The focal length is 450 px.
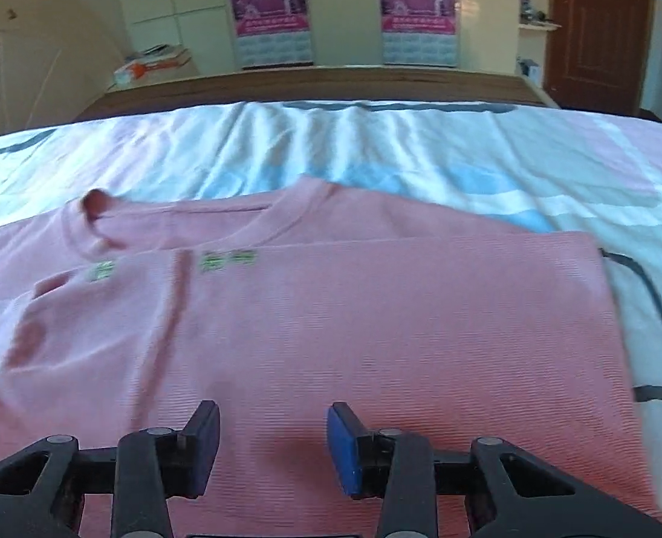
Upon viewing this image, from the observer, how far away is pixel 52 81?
1.472 metres

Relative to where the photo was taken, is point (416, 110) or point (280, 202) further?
point (416, 110)

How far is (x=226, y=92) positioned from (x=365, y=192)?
5.077 ft

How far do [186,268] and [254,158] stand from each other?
0.481 feet

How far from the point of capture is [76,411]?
0.165 m

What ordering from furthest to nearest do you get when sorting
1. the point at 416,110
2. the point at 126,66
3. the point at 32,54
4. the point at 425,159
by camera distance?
the point at 126,66 → the point at 32,54 → the point at 416,110 → the point at 425,159

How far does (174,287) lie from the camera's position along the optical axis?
0.228 m

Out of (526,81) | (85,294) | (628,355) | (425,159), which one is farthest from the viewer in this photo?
(526,81)

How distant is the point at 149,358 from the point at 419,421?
4.74 inches

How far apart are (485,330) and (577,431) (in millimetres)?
65

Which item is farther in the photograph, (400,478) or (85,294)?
(85,294)

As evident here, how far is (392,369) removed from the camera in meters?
0.191

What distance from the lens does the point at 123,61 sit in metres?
2.038

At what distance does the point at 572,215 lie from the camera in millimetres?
279

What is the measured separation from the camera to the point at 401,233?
10.33 inches

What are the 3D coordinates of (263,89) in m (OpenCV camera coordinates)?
(-0.242, -0.690, 1.618)

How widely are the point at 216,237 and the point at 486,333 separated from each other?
6.60 inches

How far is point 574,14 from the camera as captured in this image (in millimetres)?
2251

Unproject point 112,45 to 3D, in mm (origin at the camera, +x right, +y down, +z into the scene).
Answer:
(-1077, -1183, 1923)

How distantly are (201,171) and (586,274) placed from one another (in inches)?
11.31

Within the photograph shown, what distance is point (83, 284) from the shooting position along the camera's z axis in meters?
0.232

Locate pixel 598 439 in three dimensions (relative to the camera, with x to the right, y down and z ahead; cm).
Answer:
(11.2, 6.6, 15.2)

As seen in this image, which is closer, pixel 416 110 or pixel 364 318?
pixel 364 318
